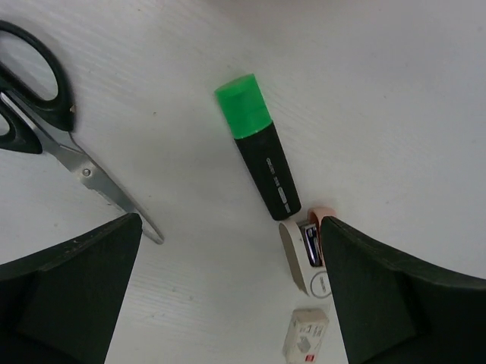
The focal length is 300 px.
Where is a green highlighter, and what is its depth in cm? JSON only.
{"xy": [258, 148], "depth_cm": 18.9}
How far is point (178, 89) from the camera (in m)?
0.179
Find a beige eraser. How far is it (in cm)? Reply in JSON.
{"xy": [305, 334], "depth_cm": 27.2}
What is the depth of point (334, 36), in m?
0.188
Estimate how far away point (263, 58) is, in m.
0.183
